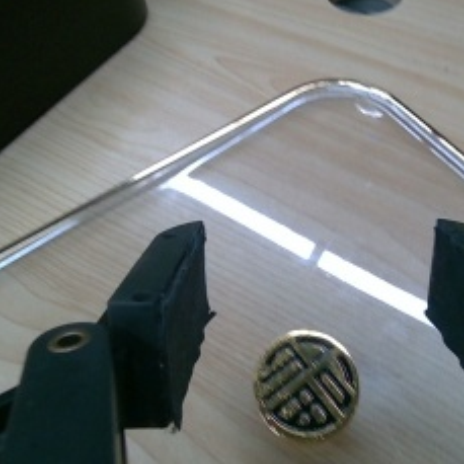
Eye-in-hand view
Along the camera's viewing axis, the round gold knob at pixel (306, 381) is 138 millimetres out.
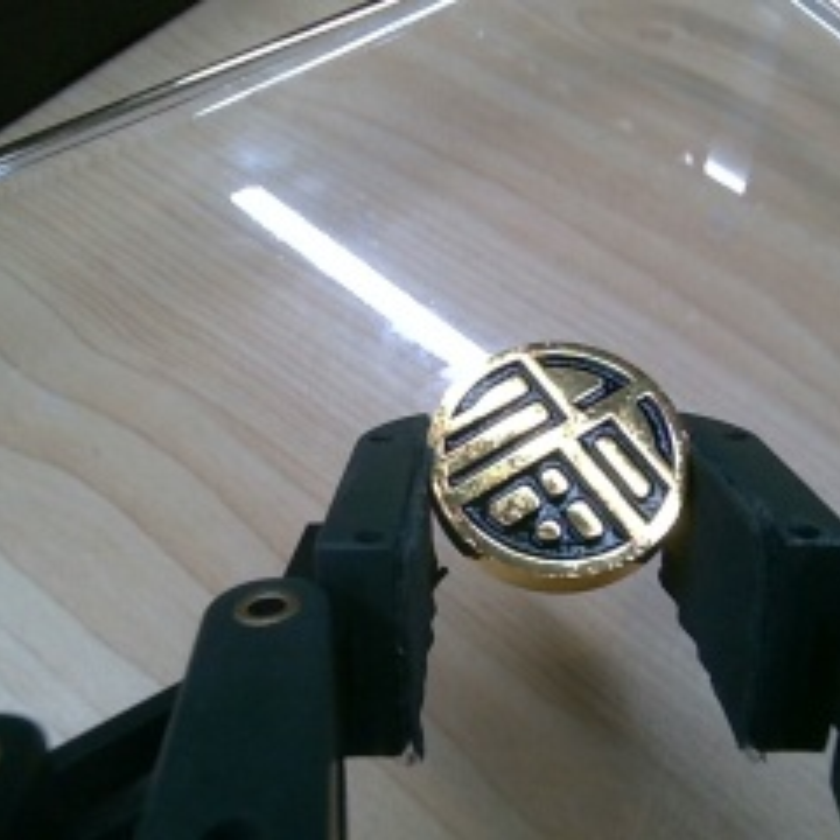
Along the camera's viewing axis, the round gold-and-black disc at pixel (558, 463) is 90 millimetres out.
